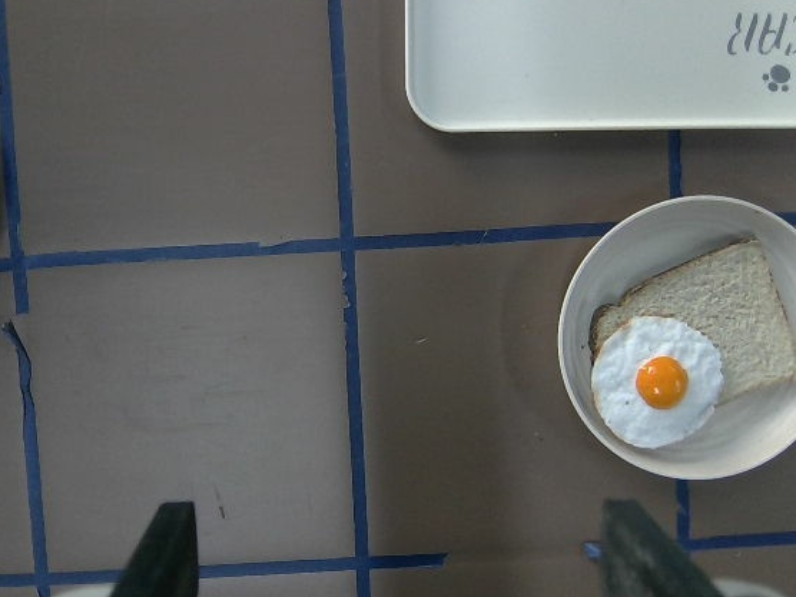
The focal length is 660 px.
Fingers open to 4 cm. Is the fried egg too wide for them? Answer yes or no. -> yes
With the gripper camera fixed, should the fried egg be shifted right or left to centre it horizontally? -> left
